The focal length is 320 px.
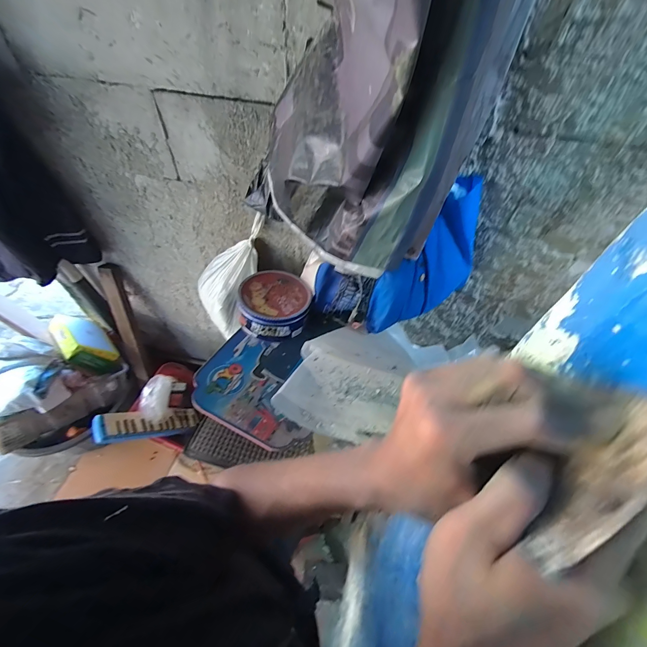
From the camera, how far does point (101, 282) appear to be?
3.956 feet

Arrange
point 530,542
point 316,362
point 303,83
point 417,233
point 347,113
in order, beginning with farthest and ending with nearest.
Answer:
1. point 316,362
2. point 417,233
3. point 303,83
4. point 347,113
5. point 530,542

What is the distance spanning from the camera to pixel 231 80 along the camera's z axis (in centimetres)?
63.8

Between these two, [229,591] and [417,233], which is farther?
[417,233]

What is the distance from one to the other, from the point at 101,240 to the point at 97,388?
60.2 cm

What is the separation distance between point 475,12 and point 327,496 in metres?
0.475

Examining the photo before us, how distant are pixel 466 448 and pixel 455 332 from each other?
3.042ft

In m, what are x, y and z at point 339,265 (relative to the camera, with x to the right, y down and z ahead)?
(0.033, -0.118, 0.656)

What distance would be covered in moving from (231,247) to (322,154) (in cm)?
54.3

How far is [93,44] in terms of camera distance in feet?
2.155

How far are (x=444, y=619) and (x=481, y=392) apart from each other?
10.1 cm

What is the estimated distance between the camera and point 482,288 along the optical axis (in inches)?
34.61

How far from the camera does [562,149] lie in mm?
599

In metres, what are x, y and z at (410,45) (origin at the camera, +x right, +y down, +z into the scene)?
(0.075, -0.239, 0.275)

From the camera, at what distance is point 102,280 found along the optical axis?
1.198 m

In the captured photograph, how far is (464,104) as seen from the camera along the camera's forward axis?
39.3 cm

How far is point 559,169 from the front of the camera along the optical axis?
0.623 metres

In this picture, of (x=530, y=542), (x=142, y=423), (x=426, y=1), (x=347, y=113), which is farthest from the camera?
(x=142, y=423)

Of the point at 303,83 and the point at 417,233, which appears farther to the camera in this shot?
the point at 417,233

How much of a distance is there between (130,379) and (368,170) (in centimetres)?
142.5

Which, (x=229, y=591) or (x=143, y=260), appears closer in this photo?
(x=229, y=591)

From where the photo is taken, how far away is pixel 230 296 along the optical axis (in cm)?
91.6

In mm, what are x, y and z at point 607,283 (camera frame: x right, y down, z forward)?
(160, -22, 180)
